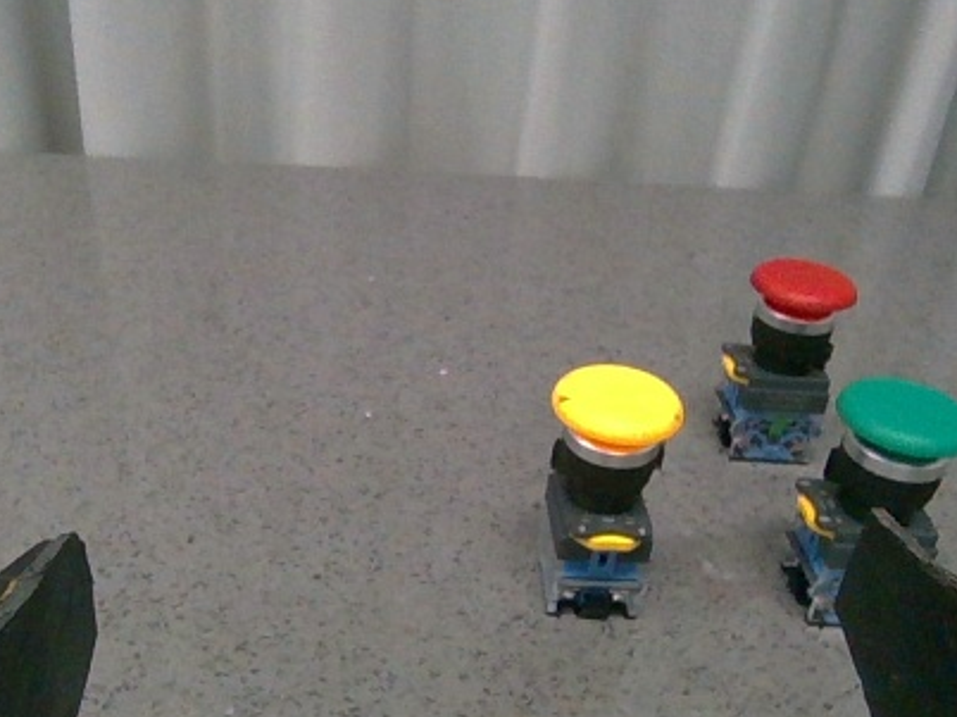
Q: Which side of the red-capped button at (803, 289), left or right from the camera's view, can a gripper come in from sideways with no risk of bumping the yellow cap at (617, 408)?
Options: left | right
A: right
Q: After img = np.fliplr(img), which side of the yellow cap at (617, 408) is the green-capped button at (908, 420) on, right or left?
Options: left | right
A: left
